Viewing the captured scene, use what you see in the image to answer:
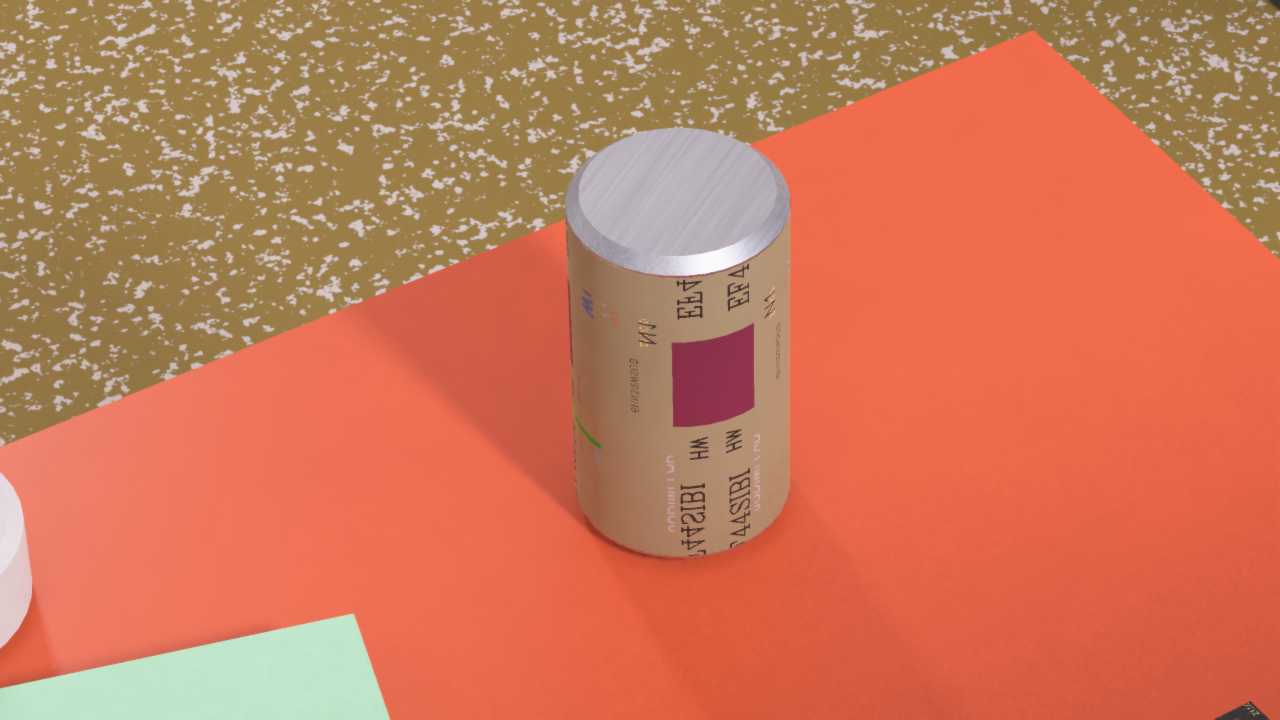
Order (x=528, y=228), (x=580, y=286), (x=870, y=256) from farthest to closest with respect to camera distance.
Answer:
(x=528, y=228) > (x=870, y=256) > (x=580, y=286)

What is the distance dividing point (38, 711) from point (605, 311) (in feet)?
0.66

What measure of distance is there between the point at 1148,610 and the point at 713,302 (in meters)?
0.17

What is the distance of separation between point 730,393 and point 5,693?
0.752 feet

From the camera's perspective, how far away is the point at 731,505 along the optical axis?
1528 millimetres

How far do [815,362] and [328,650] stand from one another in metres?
0.22

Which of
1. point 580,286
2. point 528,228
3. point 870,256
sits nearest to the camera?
point 580,286

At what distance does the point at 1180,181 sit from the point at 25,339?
125.4 cm

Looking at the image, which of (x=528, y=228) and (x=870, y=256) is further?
(x=528, y=228)

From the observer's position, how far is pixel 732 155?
149.5 centimetres

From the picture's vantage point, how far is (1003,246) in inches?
64.90

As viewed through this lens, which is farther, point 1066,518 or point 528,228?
point 528,228

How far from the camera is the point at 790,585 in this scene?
153.5 cm

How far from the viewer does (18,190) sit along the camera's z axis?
2907 millimetres

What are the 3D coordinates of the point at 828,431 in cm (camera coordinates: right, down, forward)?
(5.9, 2.2, 158.5)

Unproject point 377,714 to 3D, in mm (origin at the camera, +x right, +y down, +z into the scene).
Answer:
(-75, 101, 1447)

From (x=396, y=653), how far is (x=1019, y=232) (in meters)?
0.27

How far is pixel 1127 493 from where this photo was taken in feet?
5.12

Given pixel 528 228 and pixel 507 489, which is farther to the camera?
pixel 528 228

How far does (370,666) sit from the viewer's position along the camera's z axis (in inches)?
57.56

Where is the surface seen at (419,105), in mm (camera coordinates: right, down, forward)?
(-128, -148, 2957)

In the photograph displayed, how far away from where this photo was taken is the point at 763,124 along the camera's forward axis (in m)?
2.94

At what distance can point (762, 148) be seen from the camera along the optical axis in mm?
1687
